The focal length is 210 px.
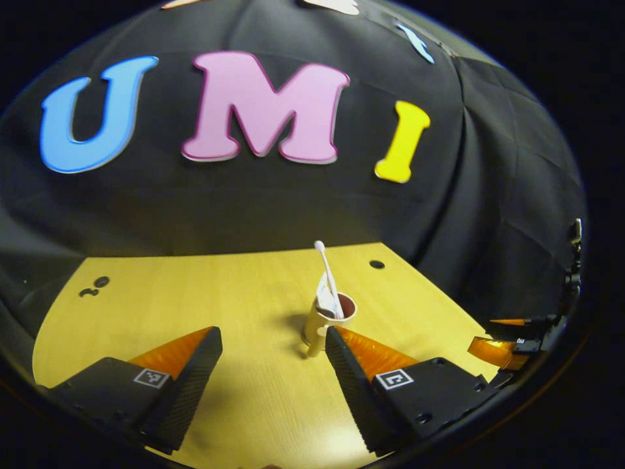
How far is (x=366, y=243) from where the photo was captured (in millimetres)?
716

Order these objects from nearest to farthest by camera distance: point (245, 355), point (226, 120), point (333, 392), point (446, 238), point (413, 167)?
point (333, 392)
point (245, 355)
point (226, 120)
point (413, 167)
point (446, 238)

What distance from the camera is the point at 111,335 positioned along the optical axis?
7.63 inches

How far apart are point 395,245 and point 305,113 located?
1.899ft

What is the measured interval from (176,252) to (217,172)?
26.3 centimetres

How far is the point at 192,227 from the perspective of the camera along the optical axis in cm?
42.9

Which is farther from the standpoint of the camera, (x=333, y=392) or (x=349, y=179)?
(x=349, y=179)

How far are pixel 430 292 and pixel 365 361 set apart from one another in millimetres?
522

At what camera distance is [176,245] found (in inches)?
17.28

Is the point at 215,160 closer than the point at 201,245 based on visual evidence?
Yes

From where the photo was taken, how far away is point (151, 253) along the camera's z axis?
422 millimetres

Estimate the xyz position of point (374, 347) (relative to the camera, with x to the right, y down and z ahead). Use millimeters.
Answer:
(42, 77, 107)

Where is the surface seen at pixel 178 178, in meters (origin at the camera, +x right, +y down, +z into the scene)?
(-0.266, -0.133, 0.347)

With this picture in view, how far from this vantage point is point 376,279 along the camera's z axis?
1.763ft

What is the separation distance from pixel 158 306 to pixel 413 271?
695mm

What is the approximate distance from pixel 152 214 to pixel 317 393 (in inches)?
20.25

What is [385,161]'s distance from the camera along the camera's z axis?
50.6 centimetres

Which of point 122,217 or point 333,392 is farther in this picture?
point 122,217

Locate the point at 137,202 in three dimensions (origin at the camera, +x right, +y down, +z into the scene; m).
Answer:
(-0.375, -0.083, 0.332)

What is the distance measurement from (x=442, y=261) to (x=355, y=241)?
378 mm

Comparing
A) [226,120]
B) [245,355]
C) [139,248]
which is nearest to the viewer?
[245,355]

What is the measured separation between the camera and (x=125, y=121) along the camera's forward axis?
0.718 ft

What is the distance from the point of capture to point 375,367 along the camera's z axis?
84mm
